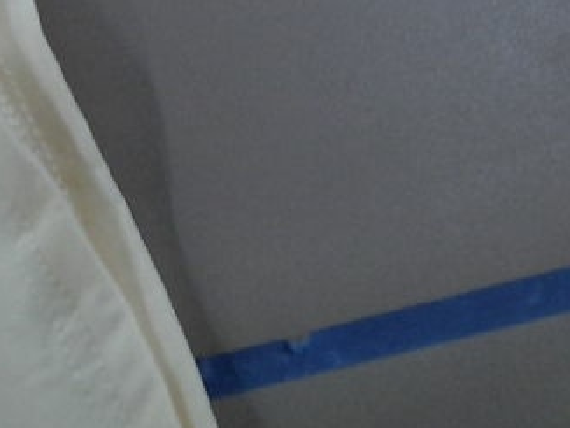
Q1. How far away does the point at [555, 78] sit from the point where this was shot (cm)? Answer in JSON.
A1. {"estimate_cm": 20.1}

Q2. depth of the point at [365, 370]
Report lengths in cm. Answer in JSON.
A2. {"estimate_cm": 18.4}

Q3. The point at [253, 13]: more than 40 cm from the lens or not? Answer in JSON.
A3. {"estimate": false}

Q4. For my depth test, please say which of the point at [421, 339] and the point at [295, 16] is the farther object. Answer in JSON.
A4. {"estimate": "point at [295, 16]"}

